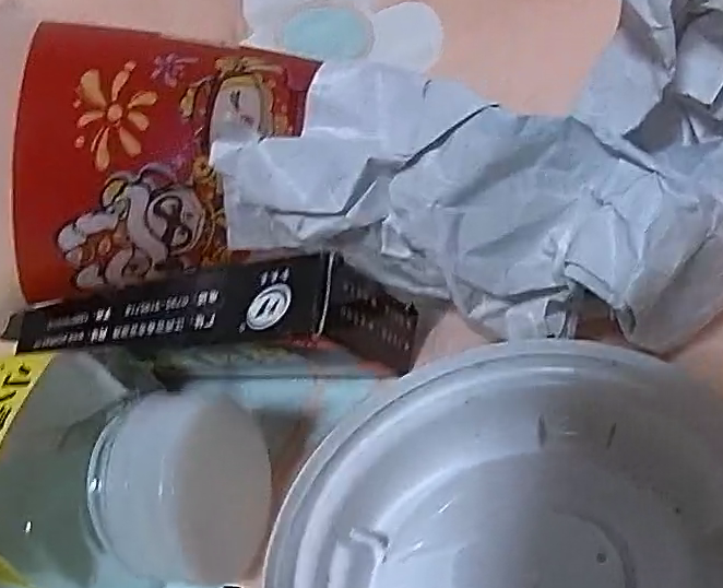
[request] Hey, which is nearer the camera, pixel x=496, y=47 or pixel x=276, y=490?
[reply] pixel x=276, y=490
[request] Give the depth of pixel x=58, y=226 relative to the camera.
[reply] 14.7 cm
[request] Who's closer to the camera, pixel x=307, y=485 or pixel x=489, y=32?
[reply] pixel x=307, y=485
